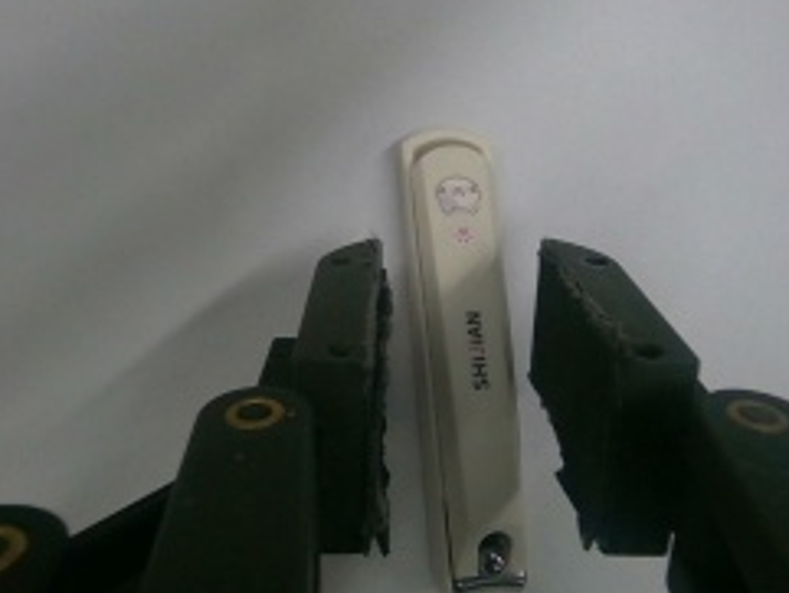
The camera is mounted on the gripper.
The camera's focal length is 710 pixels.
Tell me how long the cream metal nail clipper is, end to end. [cm] Number only.
7.3

For my lab report, what is the width of the cream metal nail clipper (cm)? Number only.
1.4

What's the z-distance of the cream metal nail clipper from the camera (cm)? Number only.
10.7

